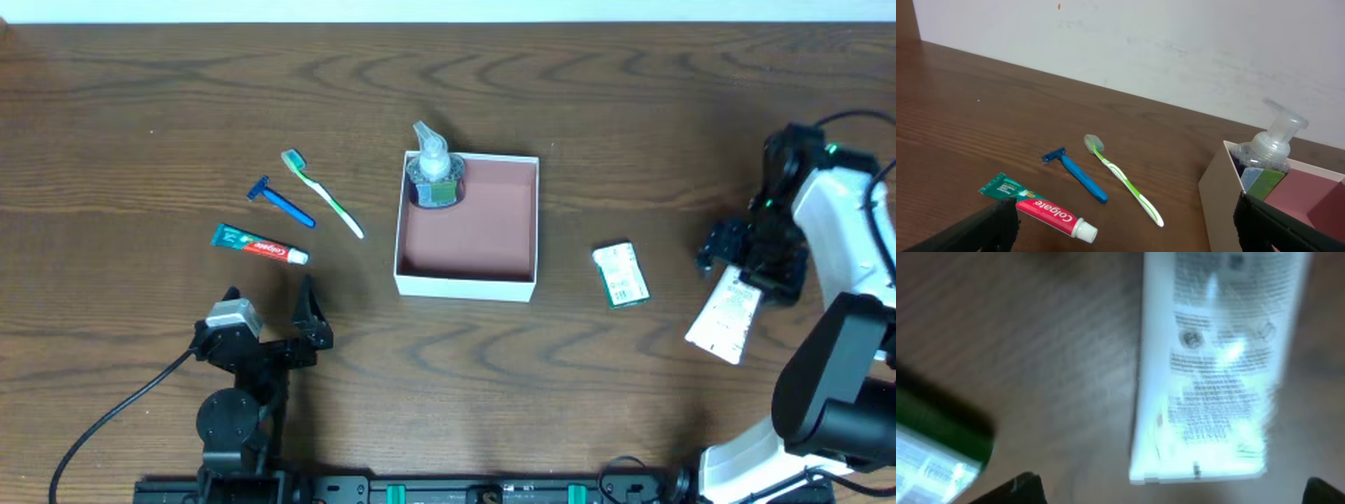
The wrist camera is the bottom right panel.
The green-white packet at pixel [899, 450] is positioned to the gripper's left.
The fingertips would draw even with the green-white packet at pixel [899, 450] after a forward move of forty millimetres.
